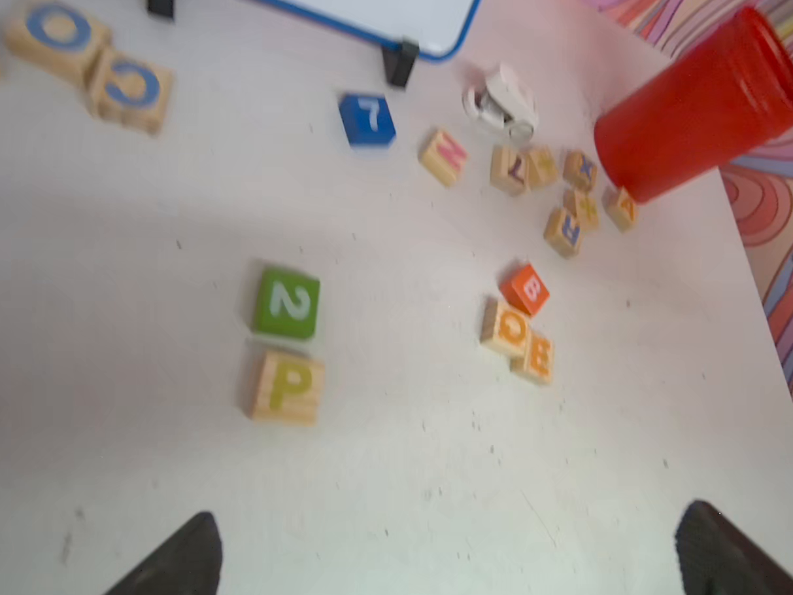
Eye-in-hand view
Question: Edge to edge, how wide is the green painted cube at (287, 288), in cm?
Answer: about 2.9 centimetres

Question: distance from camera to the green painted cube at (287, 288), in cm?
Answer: about 22.8 centimetres

